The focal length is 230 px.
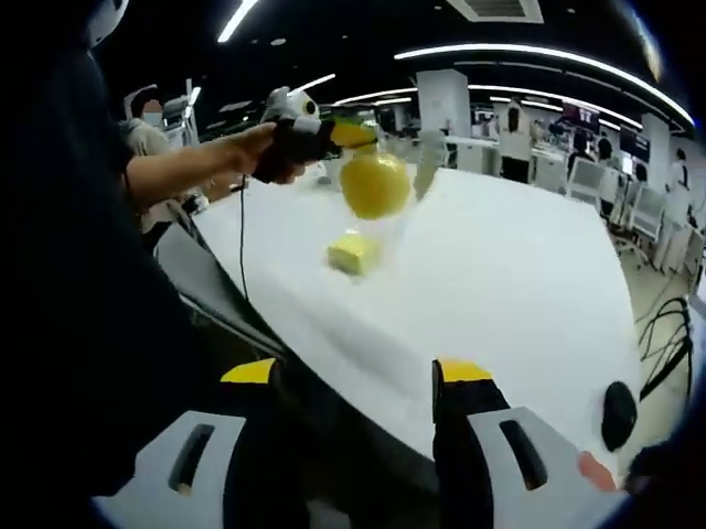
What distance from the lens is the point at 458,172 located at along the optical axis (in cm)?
105.9

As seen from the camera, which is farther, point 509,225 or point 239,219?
point 239,219

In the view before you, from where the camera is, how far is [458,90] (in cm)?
392.4

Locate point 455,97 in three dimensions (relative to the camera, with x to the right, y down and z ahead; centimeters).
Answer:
(229.1, -376.2, 397.8)

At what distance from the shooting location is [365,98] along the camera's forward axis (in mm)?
4734

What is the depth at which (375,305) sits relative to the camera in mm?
362

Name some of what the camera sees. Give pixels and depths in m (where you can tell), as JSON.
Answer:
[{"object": "white table", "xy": [519, 287], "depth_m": 0.337}, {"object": "clear bag", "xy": [375, 184]}, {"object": "dark sleeve", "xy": [67, 276]}]

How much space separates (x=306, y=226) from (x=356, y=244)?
0.896 ft

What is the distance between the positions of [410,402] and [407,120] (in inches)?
239.37

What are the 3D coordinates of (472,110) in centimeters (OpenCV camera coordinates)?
(301.2, -386.7, 446.2)

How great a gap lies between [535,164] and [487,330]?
2966 mm

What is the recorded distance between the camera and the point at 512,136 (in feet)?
6.100

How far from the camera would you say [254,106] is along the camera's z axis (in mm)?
4374

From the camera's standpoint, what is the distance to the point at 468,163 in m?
2.746

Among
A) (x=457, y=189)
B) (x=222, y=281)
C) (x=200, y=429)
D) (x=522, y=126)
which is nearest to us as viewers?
(x=200, y=429)

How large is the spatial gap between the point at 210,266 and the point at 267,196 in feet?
2.242

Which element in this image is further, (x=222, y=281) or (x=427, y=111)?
(x=427, y=111)

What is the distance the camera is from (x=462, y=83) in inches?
153.26
